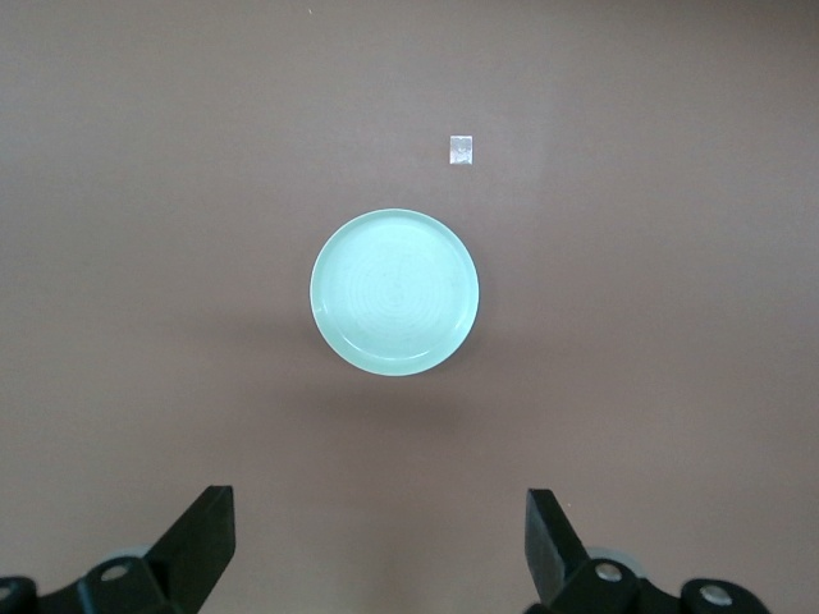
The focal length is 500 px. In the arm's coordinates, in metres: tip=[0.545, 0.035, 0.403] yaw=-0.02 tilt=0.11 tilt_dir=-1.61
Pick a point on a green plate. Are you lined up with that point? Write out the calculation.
Green plate: pixel (394, 292)
Where the gripper would land: (404, 297)
Offset right in the picture ≈ -0.011 m
Offset up in the picture ≈ 0.006 m
Picture right, in the arm's axes = (cos(yaw), sin(yaw)) = (cos(-0.02), sin(-0.02)) = (1.000, -0.020)
Picture up, in the arm's axes = (-sin(yaw), cos(yaw)) = (0.020, 1.000)
Move = offset right * picture right + offset up * picture up = -0.011 * (1.000, -0.020) + 0.006 * (0.020, 1.000) = (-0.011, 0.006) m
Goal = tip + move = (0.545, 0.035) + (-0.011, 0.006) = (0.534, 0.041) m
Distance to move = sqrt((-0.011)^2 + 0.006^2) = 0.013 m
Lined up (within 0.02 m)? 0.013 < 0.02, so yes
